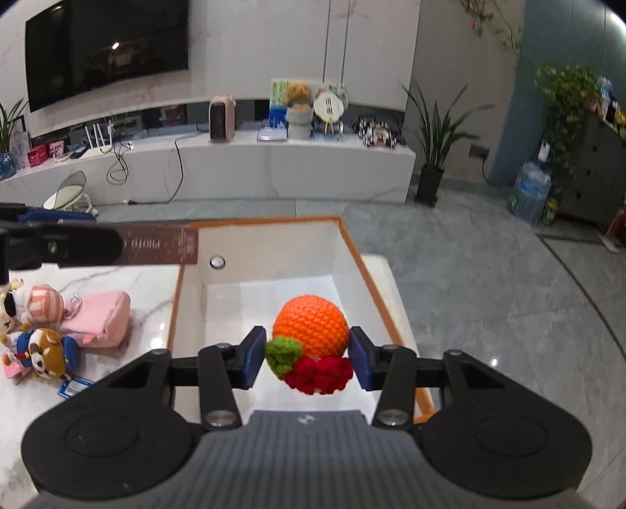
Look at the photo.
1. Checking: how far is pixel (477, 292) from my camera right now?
It's 1.076 m away.
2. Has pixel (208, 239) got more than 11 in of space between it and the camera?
yep
